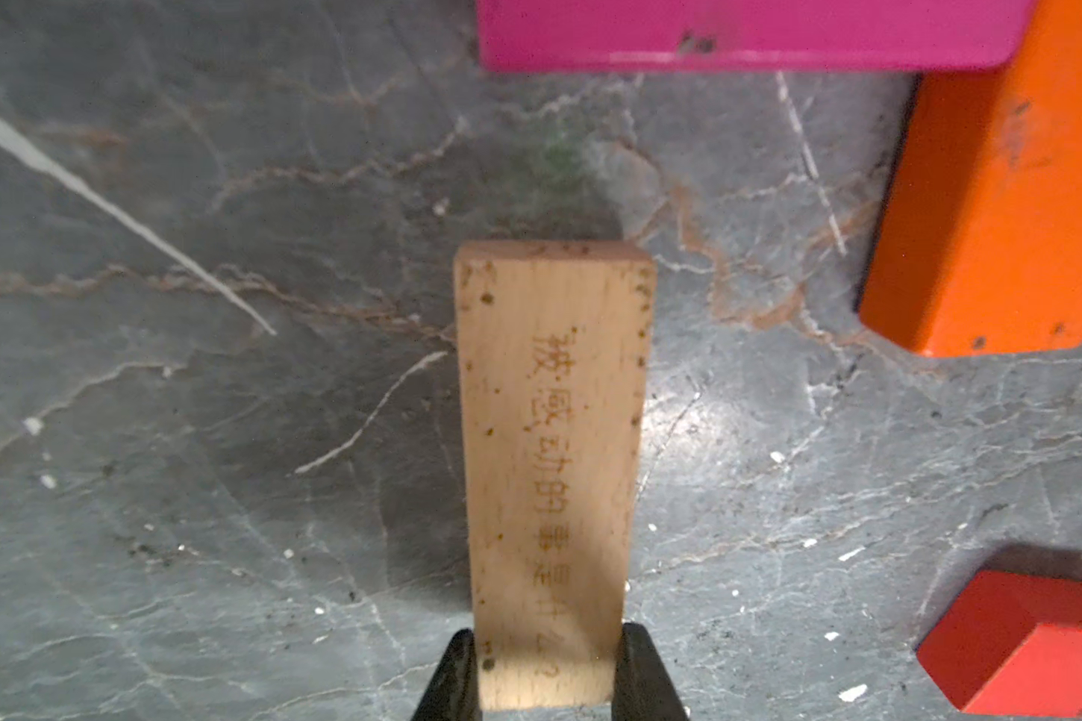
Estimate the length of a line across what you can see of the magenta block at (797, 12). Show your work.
Physical span ~ 5.9 cm
Endpoints: (477, 12), (1032, 12)
Apparent span = 1032 - 477 = 555 px
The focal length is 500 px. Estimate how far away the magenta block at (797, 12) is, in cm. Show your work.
Depth = focal length * physical span / apparent span = 500 * 5.9 / 555 = 5.3 cm
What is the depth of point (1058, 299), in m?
0.07
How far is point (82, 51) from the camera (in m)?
0.06
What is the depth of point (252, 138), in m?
0.06
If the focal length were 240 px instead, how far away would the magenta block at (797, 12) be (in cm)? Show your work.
Depth = focal length * physical span / apparent span = 240 * 5.9 / 555 = 2.6 cm
